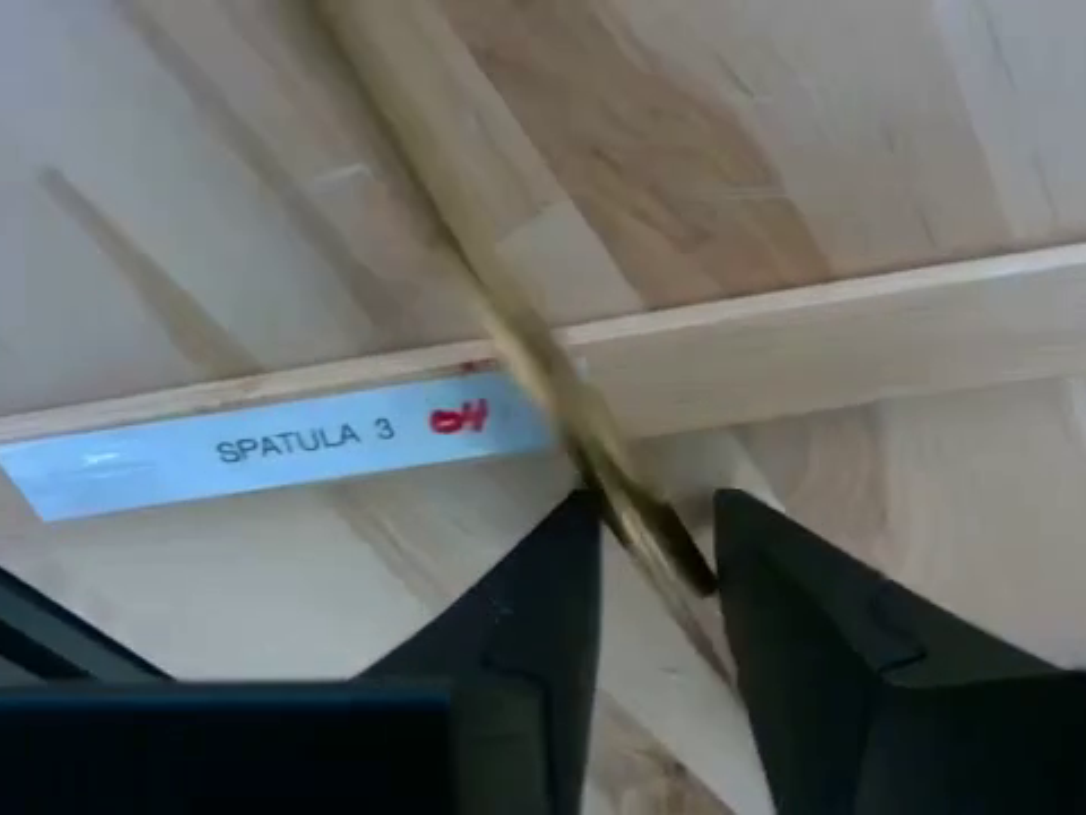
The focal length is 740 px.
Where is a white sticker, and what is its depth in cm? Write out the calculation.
Position in the image: (464, 417)
Edges: (17, 484), (531, 407)
Span in the image = √((531 − 17)² + (484 − 407)²) = 520 px
Physical span ≈ 6.8 cm
Distance = focal length × physical span / span in the image = 740 × 6.8 / 520 = 9.7 cm
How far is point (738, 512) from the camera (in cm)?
9.8
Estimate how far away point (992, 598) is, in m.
0.119
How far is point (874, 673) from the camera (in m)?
0.061
